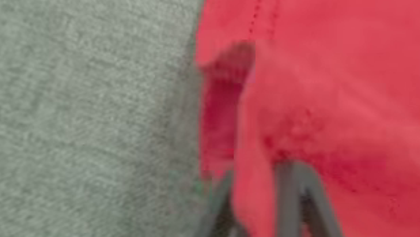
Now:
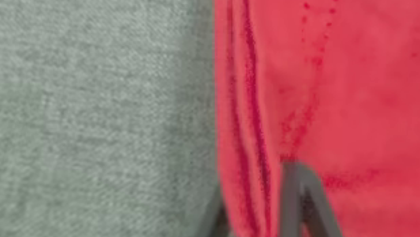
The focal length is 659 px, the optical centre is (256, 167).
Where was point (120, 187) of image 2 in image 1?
[121, 106]
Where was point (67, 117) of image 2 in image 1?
[83, 39]
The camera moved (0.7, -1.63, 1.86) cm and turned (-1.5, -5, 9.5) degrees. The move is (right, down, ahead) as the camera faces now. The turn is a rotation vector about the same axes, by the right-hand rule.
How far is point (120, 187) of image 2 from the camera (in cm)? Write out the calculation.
In image 1: (121, 106)
Lens distortion: small
With the camera's turn undone = (121, 106) rotated by (1.5, 5, -9.5) degrees = (170, 108)
Shift in y = 108 - 187 = -79 px
Pixels from centre = 108 - 167 = -59 px
Depth = (focal length * move down - pixels from centre * move ahead) / shift = (659 * (-1.63) - (-59) * 1.86) / (-79) = (-1074.17 - (-109.74)) / (-79) = -964.43 / (-79) = 12.2 cm
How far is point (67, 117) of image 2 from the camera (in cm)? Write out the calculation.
In image 1: (83, 39)
Lens distortion: small
With the camera's turn undone = (83, 39) rotated by (1.5, 5, -9.5) degrees = (123, 49)
Shift in y = 49 - 117 = -68 px
Pixels from centre = 49 - 167 = -118 px
Depth = (focal length * move down - pixels from centre * move ahead) / shift = (659 * (-1.63) - (-118) * 1.86) / (-68) = (-1074.17 - (-219.48)) / (-68) = -854.69 / (-68) = 12.6 cm
